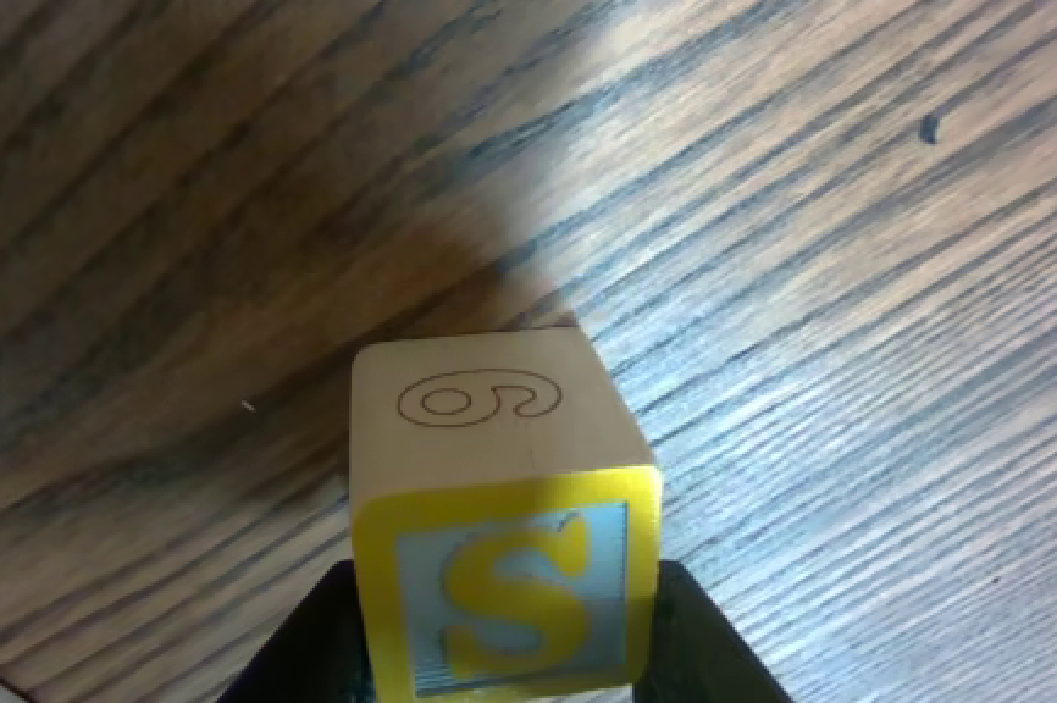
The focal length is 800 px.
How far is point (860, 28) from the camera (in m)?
0.091
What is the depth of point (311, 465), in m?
0.104
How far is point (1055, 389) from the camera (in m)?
0.119
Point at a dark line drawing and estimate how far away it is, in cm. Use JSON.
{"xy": [452, 399], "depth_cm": 8.7}
